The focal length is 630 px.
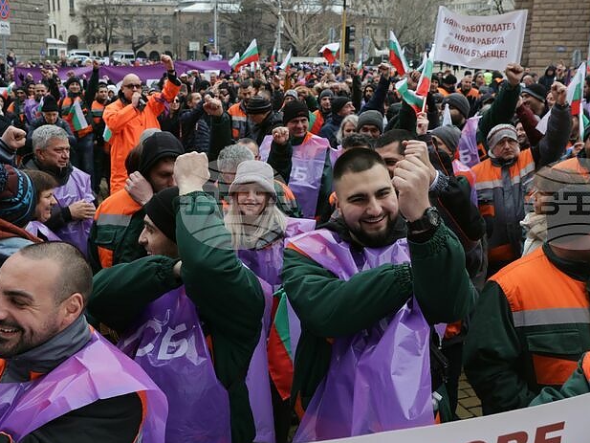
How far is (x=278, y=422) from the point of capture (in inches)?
118

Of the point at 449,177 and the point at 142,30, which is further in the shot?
the point at 142,30

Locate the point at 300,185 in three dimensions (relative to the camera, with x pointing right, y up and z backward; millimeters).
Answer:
(46, 327, -5695)

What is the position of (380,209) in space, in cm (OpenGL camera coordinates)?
(31, 5, -237)

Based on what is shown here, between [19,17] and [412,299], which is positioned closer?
[412,299]

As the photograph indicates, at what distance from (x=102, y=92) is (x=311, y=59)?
33.7m

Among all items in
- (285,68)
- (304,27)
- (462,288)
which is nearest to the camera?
(462,288)

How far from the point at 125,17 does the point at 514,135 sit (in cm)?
7561

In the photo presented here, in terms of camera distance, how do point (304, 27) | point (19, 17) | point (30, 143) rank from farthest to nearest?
point (304, 27), point (19, 17), point (30, 143)

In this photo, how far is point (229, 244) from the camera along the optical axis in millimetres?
2148

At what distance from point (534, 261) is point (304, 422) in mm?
1037

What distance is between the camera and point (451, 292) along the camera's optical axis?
75.9 inches

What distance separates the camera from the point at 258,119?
6.79 meters

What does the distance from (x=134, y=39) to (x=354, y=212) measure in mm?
77252

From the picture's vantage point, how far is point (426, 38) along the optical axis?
56755 millimetres

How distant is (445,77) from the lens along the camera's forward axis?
45.6 ft

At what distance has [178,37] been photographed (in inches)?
2947

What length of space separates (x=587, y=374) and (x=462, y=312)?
0.38m

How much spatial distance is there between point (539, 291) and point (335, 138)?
5187mm

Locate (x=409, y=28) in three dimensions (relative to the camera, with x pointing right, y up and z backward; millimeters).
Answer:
(9645, 16393, -54439)

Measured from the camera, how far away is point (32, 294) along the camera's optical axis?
1.82m

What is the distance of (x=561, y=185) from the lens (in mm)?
2783

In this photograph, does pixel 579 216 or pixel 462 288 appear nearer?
pixel 462 288
